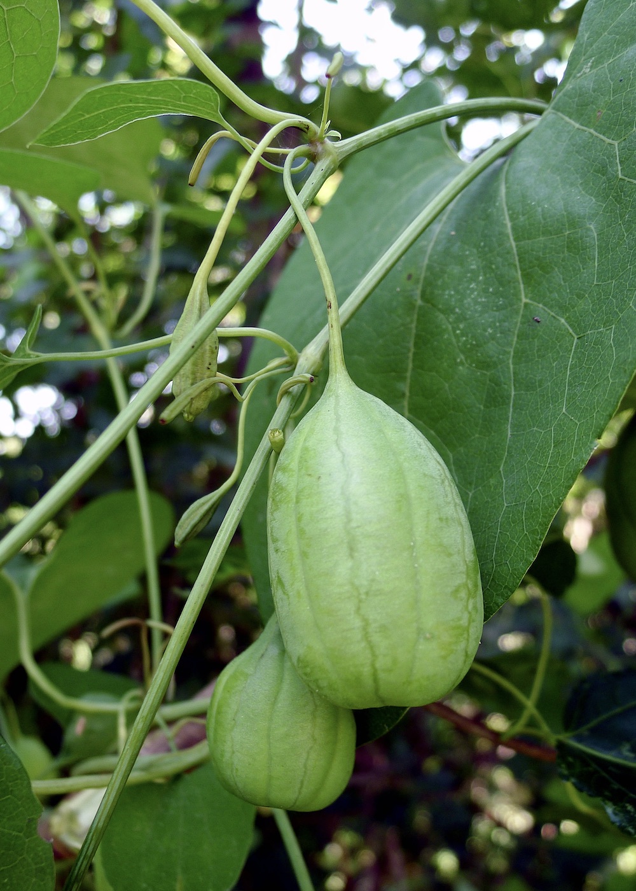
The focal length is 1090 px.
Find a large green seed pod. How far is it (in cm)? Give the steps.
Position in the image: (371, 556)
Edge pixels: (334, 350), (400, 703)
Apparent size = sqrt((400 - 334)^2 + (703 - 350)^2) = 359 px
Real size ≈ 4.9 cm
Distance from the camera = focal length * real size / apparent size = 1090 * 4.9 / 359 = 14.9 cm
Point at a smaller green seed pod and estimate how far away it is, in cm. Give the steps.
Position in the image: (277, 732)
Edge pixels: (238, 657), (318, 809)
Apparent size = sqrt((318 - 238)^2 + (809 - 657)^2) = 172 px
Real size ≈ 2.6 cm
Distance from the camera = focal length * real size / apparent size = 1090 * 2.6 / 172 = 16.5 cm
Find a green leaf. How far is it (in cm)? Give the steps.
Position in the image: (130, 108)
Edge pixels: (34, 140), (214, 90)
Apparent size = sqrt((214 - 34)^2 + (140 - 90)^2) = 187 px
Real size ≈ 2.9 cm
Distance from the camera = focal length * real size / apparent size = 1090 * 2.9 / 187 = 16.9 cm
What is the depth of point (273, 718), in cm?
16.5
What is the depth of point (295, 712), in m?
0.17
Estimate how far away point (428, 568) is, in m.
0.15
